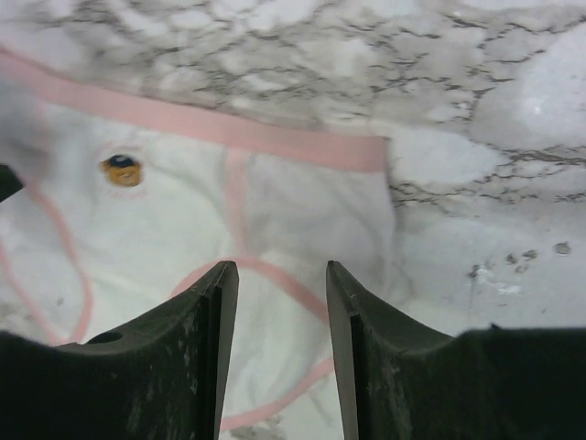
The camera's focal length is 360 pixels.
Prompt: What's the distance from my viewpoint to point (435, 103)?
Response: 5.9 in

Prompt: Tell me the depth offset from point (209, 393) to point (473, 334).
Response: -2.6 in

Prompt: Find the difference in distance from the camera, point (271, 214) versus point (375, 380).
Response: 5.3 in

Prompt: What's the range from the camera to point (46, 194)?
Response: 9.7 in

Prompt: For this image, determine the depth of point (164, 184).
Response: 8.3 in

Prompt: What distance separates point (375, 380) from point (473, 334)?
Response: 1.1 in

